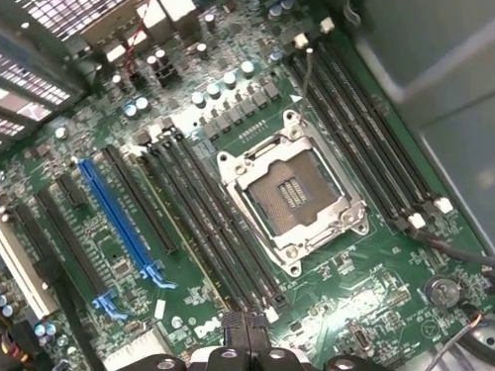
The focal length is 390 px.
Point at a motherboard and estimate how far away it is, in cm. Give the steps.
Location: (240, 171)
Edges: (44, 344), (401, 121)
Size in pixels = √((401 - 44)² + (344 - 121)²) = 421 px
Physical size ≈ 30.5 cm
Depth = focal length × physical size / size in pixels = 390 × 30.5 / 421 = 28.3 cm
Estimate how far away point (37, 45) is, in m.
0.234
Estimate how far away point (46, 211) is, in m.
0.284
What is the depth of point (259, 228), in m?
0.279
